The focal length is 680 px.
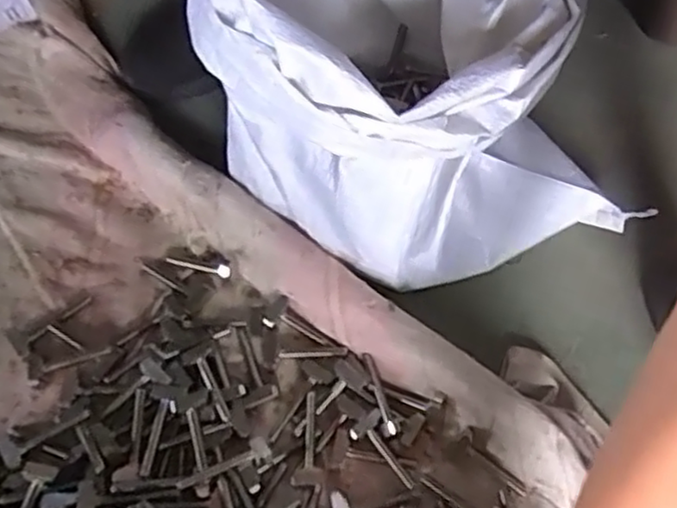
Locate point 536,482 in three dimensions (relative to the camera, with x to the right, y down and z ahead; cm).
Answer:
(14.1, 16.0, 48.2)

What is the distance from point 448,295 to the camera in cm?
54.8

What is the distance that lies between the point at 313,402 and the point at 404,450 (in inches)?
2.90

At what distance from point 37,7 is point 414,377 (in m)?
0.515

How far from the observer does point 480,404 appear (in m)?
0.477

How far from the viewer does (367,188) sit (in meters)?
0.450

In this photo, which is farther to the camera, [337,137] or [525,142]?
[525,142]

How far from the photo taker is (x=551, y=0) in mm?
436

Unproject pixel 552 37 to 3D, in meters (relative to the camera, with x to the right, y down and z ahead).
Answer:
(0.140, -0.142, 0.421)

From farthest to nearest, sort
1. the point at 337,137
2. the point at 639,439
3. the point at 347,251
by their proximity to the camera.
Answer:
the point at 347,251
the point at 337,137
the point at 639,439

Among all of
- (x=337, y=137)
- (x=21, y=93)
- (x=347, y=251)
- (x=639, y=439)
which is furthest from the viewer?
(x=21, y=93)

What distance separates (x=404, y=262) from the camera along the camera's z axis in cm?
52.2

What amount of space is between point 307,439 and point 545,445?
0.543ft

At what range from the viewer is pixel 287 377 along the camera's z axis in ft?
1.749

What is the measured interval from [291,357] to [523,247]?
0.199 meters

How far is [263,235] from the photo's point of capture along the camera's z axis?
0.546m

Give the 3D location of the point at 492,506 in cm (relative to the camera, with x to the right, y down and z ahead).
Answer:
(10.7, 17.3, 47.8)

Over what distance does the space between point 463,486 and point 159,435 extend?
0.213m

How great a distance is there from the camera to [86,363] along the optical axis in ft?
1.782

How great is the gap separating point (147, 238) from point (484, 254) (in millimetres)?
276

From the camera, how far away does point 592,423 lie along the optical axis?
1.594 ft

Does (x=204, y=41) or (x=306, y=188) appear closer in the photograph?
(x=204, y=41)

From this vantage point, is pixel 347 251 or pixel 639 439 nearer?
pixel 639 439
